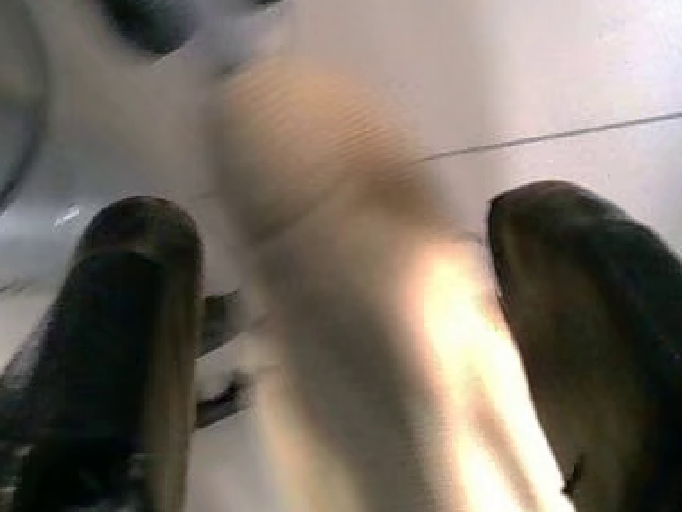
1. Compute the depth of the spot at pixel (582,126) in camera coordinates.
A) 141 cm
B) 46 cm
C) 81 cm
C
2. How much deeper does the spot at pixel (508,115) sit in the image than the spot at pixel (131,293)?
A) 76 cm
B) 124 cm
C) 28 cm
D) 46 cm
A
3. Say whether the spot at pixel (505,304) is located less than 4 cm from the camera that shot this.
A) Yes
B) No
B
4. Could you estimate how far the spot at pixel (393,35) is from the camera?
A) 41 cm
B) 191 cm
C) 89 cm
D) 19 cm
C
